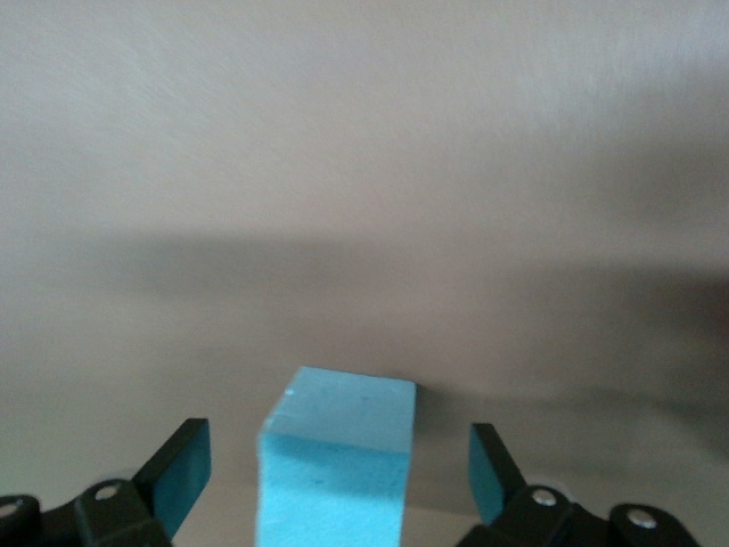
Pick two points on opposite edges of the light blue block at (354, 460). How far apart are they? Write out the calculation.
Physical span ≈ 5.9 cm
Edges: (258, 455), (409, 464)
Apparent span = √((409 − 258)² + (464 − 455)²) = 151 px
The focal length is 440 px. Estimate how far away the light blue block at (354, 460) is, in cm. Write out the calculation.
Depth = focal length × physical span ÷ apparent span = 440 × 5.9 ÷ 151 = 17.2 cm
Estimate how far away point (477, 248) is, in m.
0.202
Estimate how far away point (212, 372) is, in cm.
23.3
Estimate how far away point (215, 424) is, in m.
0.240
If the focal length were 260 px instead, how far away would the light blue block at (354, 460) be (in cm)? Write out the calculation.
Depth = focal length × physical span ÷ apparent span = 260 × 5.9 ÷ 151 = 10.2 cm
